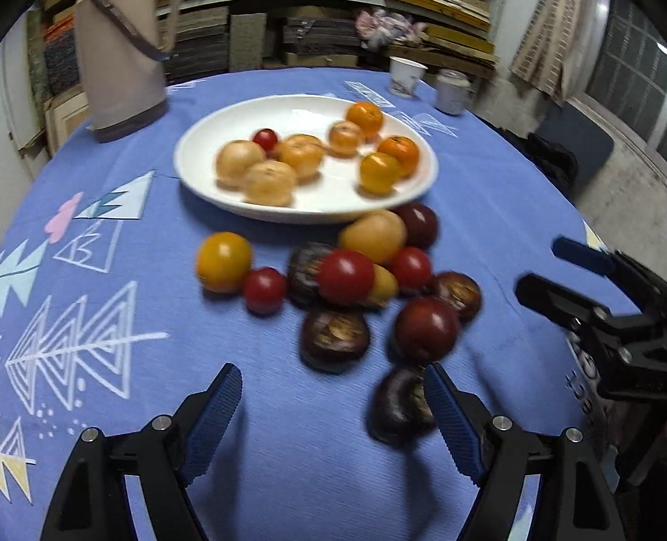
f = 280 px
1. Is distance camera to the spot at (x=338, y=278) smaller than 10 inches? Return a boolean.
True
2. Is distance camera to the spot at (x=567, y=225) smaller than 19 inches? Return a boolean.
True
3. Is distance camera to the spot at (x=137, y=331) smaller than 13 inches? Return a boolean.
True
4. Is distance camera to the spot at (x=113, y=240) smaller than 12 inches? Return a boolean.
True
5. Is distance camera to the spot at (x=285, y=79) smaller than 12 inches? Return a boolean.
False
